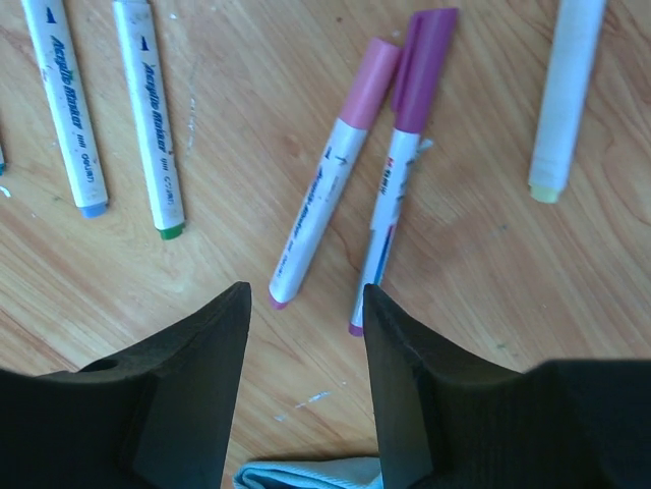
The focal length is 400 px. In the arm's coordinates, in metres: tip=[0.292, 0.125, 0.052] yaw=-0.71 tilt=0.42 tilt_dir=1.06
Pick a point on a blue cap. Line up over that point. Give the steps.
Blue cap: pixel (92, 211)
Going straight down, the gripper lands at: (313, 256)
Gap right in the picture ≈ -0.099 m
Gap up in the picture ≈ 0.018 m
Picture right, in the arm's axes = (cos(yaw), sin(yaw)) = (cos(-0.71), sin(-0.71)) = (0.758, -0.652)
Picture up, in the arm's axes = (-sin(yaw), cos(yaw)) = (0.652, 0.758)
Move = gap right × picture right + gap up × picture up = -0.099 × (0.758, -0.652) + 0.018 × (0.652, 0.758) = (-0.063, 0.078) m
Goal = tip + move = (0.292, 0.125) + (-0.063, 0.078) = (0.229, 0.203) m
Length of the move = √((-0.063)² + 0.078²) = 0.100 m
Lined up before the move (within 0.02 m)? 0.100 ≥ 0.02, so no
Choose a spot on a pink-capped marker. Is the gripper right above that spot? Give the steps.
Pink-capped marker: pixel (353, 122)
Going straight down, the gripper lands at: (313, 256)
Gap right in the picture ≈ 0.015 m
Gap up in the picture ≈ 0.059 m
Picture right, in the arm's axes = (cos(yaw), sin(yaw)) = (cos(-0.71), sin(-0.71)) = (0.758, -0.652)
Picture up, in the arm's axes = (-sin(yaw), cos(yaw)) = (0.652, 0.758)
Move = gap right × picture right + gap up × picture up = 0.015 × (0.758, -0.652) + 0.059 × (0.652, 0.758) = (0.050, 0.035) m
Goal = tip + move = (0.292, 0.125) + (0.050, 0.035) = (0.342, 0.160) m
Length of the move = √(0.050² + 0.035²) = 0.061 m
Lined up (within 0.02 m)? 0.061 ≥ 0.02, so no
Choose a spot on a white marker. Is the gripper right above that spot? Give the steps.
White marker: pixel (59, 70)
Going straight down, the gripper lands at: (313, 256)
Gap right in the picture ≈ -0.097 m
Gap up in the picture ≈ 0.076 m
Picture right, in the arm's axes = (cos(yaw), sin(yaw)) = (cos(-0.71), sin(-0.71)) = (0.758, -0.652)
Picture up, in the arm's axes = (-sin(yaw), cos(yaw)) = (0.652, 0.758)
Move = gap right × picture right + gap up × picture up = -0.097 × (0.758, -0.652) + 0.076 × (0.652, 0.758) = (-0.024, 0.121) m
Goal = tip + move = (0.292, 0.125) + (-0.024, 0.121) = (0.268, 0.246) m
Length of the move = √((-0.024)² + 0.121²) = 0.123 m
Lined up (within 0.02 m)? 0.123 ≥ 0.02, so no
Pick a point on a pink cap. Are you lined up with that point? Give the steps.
Pink cap: pixel (378, 65)
Going straight down, the gripper lands at: (313, 256)
Gap right in the picture ≈ 0.024 m
Gap up in the picture ≈ 0.078 m
Picture right, in the arm's axes = (cos(yaw), sin(yaw)) = (cos(-0.71), sin(-0.71)) = (0.758, -0.652)
Picture up, in the arm's axes = (-sin(yaw), cos(yaw)) = (0.652, 0.758)
Move = gap right × picture right + gap up × picture up = 0.024 × (0.758, -0.652) + 0.078 × (0.652, 0.758) = (0.069, 0.043) m
Goal = tip + move = (0.292, 0.125) + (0.069, 0.043) = (0.361, 0.168) m
Length of the move = √(0.069² + 0.043²) = 0.081 m
Lined up (within 0.02 m)? 0.081 ≥ 0.02, so no
